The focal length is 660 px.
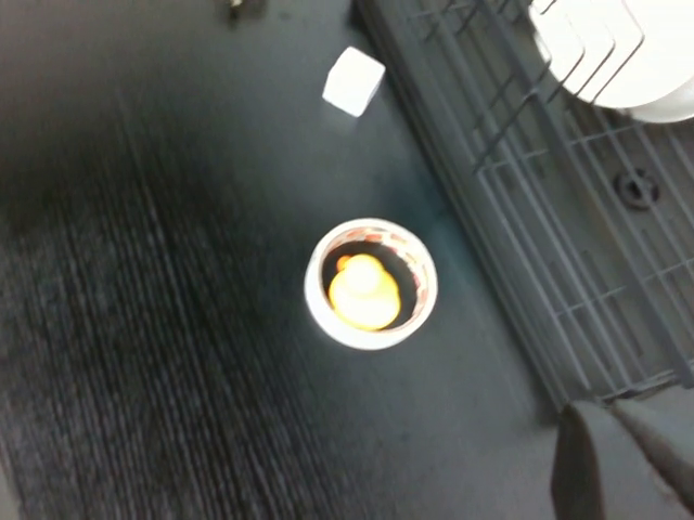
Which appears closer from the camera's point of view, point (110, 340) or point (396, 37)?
point (110, 340)

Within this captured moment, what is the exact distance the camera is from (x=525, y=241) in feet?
1.708

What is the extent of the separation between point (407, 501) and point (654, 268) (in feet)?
0.923

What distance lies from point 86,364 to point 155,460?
76 millimetres

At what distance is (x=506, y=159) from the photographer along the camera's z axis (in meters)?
0.547

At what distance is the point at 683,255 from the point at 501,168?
172 millimetres

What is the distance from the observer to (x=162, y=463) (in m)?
0.411

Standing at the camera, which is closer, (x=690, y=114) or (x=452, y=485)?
(x=452, y=485)

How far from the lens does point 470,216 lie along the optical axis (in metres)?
0.527

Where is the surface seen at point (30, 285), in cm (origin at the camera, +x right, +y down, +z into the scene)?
(-20.5, 0.7, 43.4)

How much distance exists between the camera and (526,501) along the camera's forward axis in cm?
45.6

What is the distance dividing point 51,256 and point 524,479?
357 mm

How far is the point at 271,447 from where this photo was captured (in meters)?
0.429

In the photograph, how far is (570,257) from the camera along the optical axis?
53.0cm

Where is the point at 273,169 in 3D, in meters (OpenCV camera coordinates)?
(-0.055, -0.082, 0.508)

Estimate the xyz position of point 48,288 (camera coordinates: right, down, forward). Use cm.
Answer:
(-19.5, 0.9, 43.6)

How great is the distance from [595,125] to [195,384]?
1.342ft

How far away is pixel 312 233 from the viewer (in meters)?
0.495

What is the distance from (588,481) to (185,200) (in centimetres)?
42.0

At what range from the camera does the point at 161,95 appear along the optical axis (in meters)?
0.509

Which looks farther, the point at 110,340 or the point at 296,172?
the point at 296,172
